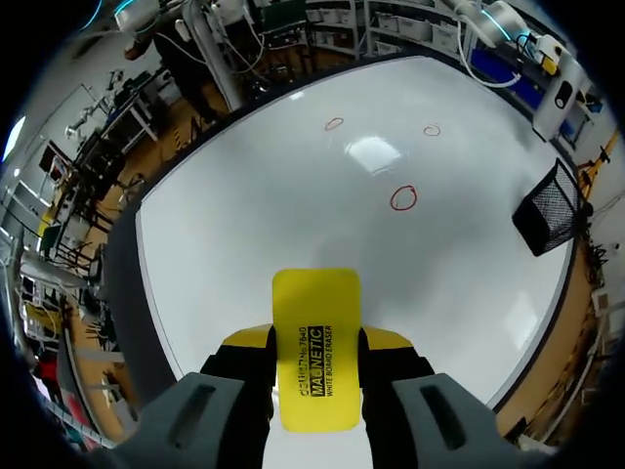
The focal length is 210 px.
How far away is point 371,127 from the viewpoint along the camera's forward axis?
10.39 inches

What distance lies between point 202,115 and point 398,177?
214.5 centimetres

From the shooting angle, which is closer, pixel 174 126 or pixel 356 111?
pixel 356 111

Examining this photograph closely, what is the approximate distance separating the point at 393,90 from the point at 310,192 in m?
0.287

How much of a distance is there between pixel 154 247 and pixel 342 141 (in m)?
0.325

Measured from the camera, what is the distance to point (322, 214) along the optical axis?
0.222 meters

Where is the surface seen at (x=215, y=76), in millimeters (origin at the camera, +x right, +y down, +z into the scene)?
(-445, -708, 604)

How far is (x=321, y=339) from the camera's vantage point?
9.1 centimetres

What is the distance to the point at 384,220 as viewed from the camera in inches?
8.21

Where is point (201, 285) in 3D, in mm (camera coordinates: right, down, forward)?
(-137, 55, 212)

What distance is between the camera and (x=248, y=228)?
231 mm

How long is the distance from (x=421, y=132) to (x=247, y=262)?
298mm

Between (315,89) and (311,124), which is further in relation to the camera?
(315,89)

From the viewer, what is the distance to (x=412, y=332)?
0.163 m

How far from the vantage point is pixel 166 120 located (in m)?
2.244

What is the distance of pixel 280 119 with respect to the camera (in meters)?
0.302

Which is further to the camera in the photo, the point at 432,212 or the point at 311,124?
the point at 311,124

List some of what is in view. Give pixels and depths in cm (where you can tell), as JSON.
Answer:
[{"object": "eraser", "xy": [314, 323], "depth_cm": 9.4}, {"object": "basket", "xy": [546, 210]}]
